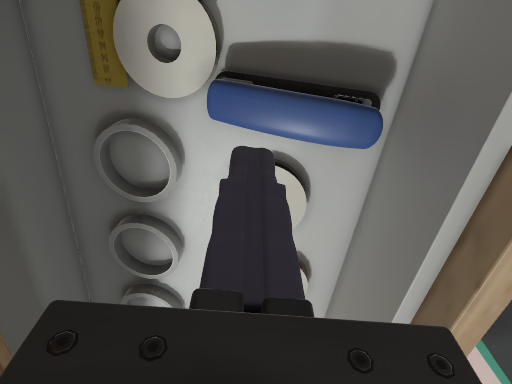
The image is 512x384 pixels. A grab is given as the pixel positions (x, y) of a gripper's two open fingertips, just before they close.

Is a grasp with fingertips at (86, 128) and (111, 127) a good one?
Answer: No

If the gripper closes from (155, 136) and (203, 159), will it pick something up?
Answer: No

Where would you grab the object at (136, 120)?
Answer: [[157, 176], [178, 196]]

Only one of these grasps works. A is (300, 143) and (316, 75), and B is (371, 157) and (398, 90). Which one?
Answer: A

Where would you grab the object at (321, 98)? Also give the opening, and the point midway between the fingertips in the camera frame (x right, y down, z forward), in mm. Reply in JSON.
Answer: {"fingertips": [[286, 141], [298, 72]], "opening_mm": 58, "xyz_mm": [30, -70, 262]}

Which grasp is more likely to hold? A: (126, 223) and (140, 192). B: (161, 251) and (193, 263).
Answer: B

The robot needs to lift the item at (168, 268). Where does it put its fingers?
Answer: [[165, 254], [186, 267]]

